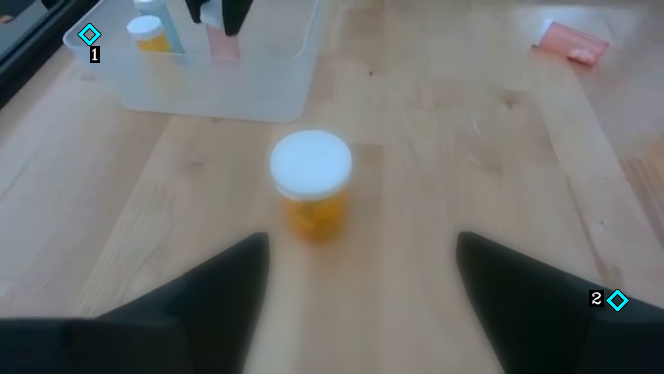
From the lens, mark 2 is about 6.2 cm away.
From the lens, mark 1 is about 26.7 cm away.
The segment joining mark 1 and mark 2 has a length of 35.4 cm.
